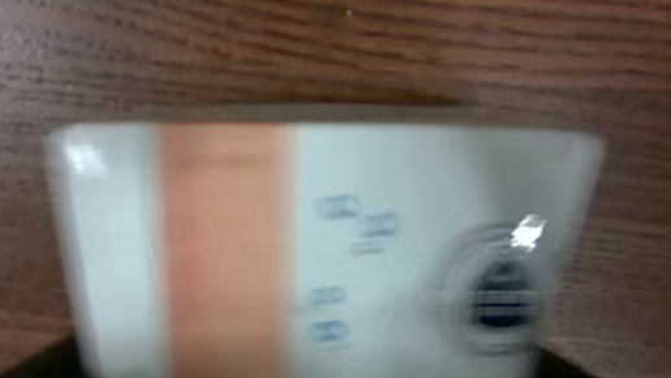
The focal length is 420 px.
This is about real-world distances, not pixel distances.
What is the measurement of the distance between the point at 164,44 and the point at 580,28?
0.304ft

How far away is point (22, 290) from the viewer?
3.86 inches

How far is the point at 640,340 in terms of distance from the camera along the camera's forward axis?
0.121m

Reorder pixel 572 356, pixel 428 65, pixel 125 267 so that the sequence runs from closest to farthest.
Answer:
pixel 125 267 → pixel 428 65 → pixel 572 356

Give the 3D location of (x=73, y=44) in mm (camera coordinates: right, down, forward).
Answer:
(-56, -31, 87)

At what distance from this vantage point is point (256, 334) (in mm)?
66

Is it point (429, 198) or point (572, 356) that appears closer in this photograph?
point (429, 198)

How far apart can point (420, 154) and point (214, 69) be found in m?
0.052

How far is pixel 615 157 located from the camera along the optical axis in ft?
0.351

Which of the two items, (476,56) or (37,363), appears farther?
(476,56)

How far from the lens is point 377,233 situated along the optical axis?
65mm

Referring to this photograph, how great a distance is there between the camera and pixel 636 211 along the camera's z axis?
11.1cm

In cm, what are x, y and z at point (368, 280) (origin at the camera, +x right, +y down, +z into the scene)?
(0.5, 1.4, 6.6)

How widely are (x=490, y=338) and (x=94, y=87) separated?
9.3 centimetres

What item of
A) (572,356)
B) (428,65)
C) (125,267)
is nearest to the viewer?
(125,267)

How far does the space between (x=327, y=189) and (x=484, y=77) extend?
0.056 meters

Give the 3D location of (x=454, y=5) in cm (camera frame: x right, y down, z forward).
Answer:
(2.6, -4.0, 9.4)

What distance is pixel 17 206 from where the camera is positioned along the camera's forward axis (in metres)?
0.093

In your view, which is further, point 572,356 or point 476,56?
point 572,356

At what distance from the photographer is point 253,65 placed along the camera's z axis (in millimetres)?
92

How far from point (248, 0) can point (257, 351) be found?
0.230 ft

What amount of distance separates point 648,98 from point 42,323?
157 millimetres

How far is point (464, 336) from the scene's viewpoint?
0.070 m
